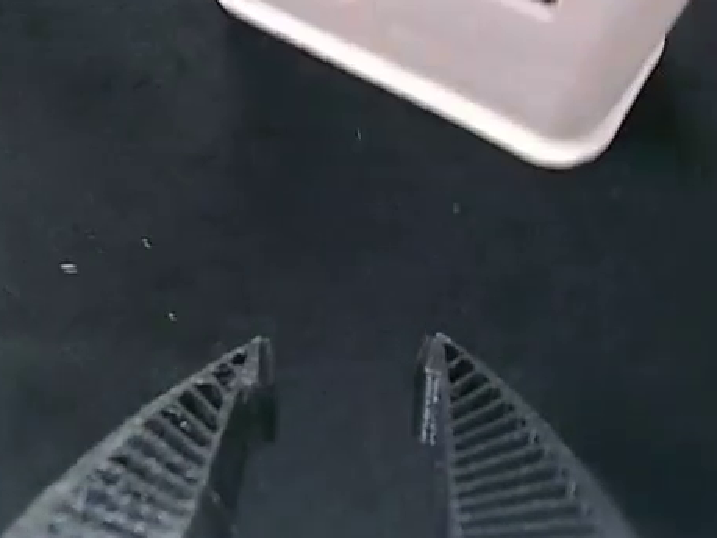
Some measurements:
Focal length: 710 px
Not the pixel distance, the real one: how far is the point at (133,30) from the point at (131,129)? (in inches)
About 1.4 inches.
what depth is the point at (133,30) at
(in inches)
About 8.8 inches.
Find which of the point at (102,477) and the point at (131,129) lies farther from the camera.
The point at (131,129).
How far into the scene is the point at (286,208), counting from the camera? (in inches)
About 8.0 inches.
